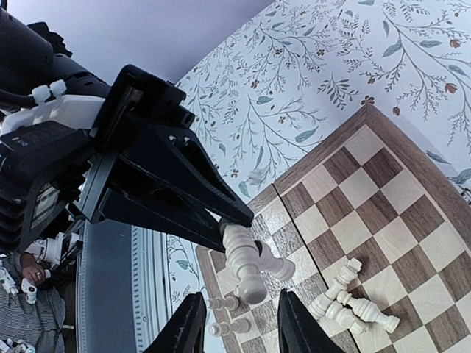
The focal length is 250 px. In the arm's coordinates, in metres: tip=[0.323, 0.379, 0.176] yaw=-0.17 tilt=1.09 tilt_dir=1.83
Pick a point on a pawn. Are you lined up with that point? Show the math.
Pawn: at (365, 309)
Going straight down, the gripper lands at: (246, 302)
Offset right in the image ≈ 0.023 m
Offset up in the image ≈ -0.017 m
Image right, in the arm's axes = (cos(yaw), sin(yaw)) = (cos(-0.17), sin(-0.17)) = (0.986, -0.169)
Image up, in the arm's axes = (-sin(yaw), cos(yaw)) = (0.169, 0.986)
Move = offset right × image right + offset up × image up = 0.023 × (0.986, -0.169) + (-0.017) × (0.169, 0.986) = (0.020, -0.021) m
Target = tip + move = (0.323, 0.379) + (0.020, -0.021) = (0.343, 0.358) m
Distance to move = √(0.020² + (-0.021)²) = 0.029 m
Lined up (within 0.02 m)? 0.029 ≥ 0.02, so no
